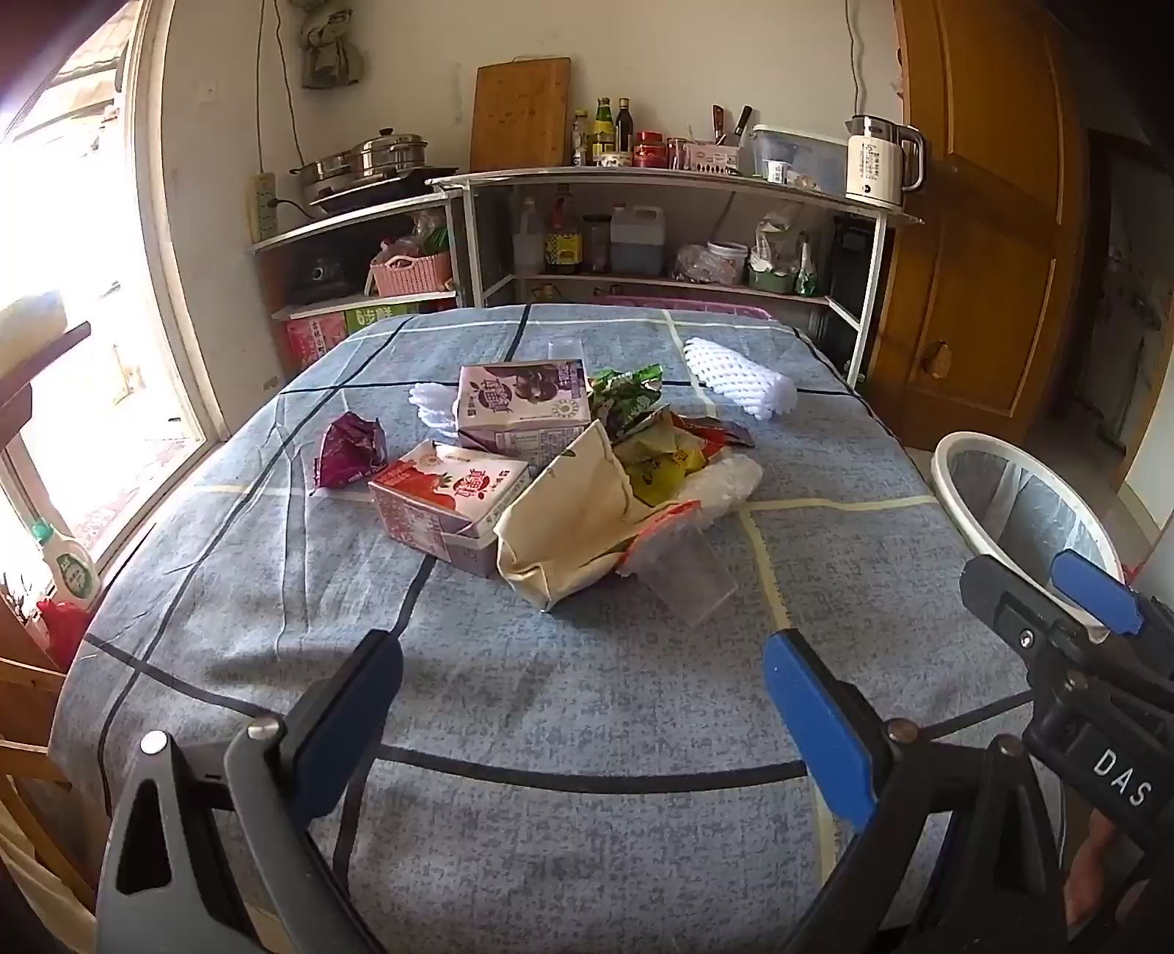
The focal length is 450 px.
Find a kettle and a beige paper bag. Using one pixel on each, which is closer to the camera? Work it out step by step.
Kettle: at (878, 177), depth ≈ 64.3 cm
Beige paper bag: at (564, 534), depth ≈ 19.1 cm
Depths: 19.1 < 64.3
Closer: beige paper bag
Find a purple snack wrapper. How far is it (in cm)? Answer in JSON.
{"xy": [352, 455], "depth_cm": 26.3}
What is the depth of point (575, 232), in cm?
116.2
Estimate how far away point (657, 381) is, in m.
0.30
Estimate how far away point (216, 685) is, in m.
0.15
